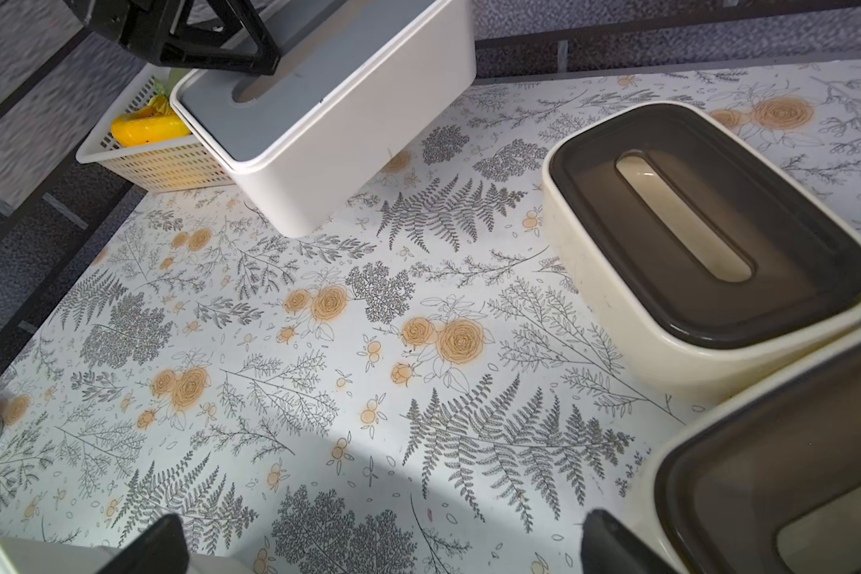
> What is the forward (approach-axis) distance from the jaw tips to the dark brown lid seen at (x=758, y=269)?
14.9 centimeters
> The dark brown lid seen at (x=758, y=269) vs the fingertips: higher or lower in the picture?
higher
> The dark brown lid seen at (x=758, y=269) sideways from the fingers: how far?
right by 21.1 centimeters
